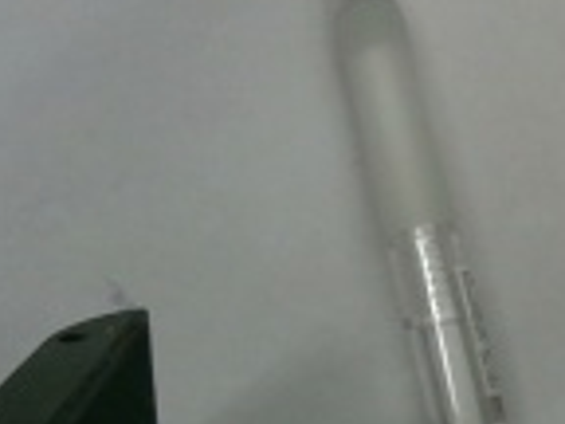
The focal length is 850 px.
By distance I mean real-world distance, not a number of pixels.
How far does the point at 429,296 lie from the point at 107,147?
0.058 metres

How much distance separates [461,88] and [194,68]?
0.045m

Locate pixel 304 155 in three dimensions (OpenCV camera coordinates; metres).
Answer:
(0.004, -0.009, 0.144)

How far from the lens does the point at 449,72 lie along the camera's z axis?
0.146m

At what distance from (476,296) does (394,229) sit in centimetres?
1.7

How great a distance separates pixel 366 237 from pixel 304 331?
1.9cm

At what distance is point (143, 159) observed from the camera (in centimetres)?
14.5

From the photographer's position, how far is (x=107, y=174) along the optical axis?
145 mm

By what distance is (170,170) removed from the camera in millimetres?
144

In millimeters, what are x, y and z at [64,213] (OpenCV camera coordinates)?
(-35, 1, 143)

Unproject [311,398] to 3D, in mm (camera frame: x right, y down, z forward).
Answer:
(5, 30, 133)

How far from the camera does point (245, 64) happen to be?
148mm

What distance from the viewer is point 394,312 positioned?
136mm

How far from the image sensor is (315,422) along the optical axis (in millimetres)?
132

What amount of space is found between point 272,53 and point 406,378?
2.33 inches

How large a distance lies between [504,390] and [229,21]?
7.7cm

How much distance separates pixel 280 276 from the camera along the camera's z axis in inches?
5.46

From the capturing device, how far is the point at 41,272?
0.141 metres
